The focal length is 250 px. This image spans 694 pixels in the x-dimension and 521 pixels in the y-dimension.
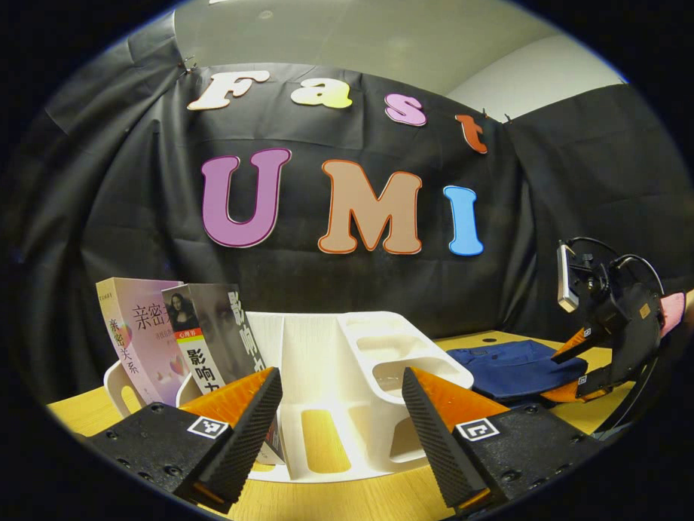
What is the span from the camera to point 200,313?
0.496 ft

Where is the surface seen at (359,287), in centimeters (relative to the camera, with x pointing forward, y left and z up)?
(70.2, -3.8, -9.0)

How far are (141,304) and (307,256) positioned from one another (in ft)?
1.684

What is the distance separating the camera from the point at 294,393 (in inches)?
12.79

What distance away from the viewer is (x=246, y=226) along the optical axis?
603mm

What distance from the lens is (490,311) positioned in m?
0.823

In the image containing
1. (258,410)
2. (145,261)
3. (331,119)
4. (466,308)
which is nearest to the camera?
(258,410)

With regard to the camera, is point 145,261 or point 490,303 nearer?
point 145,261

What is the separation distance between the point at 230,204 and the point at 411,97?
85.6cm

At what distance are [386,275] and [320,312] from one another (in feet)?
0.764

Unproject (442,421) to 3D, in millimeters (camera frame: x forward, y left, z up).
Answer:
(73, -40, -76)

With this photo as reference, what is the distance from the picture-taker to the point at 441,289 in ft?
2.551

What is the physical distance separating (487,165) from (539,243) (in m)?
0.455

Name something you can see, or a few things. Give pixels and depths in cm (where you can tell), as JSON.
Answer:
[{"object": "schoolbag", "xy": [512, 368], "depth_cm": 37.0}, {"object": "pink book", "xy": [136, 338]}, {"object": "portrait cover", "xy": [218, 341], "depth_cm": 16.5}, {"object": "white bookshelf", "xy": [347, 378]}]

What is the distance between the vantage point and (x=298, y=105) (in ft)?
2.079

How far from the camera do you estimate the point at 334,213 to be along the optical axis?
65.5cm

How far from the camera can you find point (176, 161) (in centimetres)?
56.1
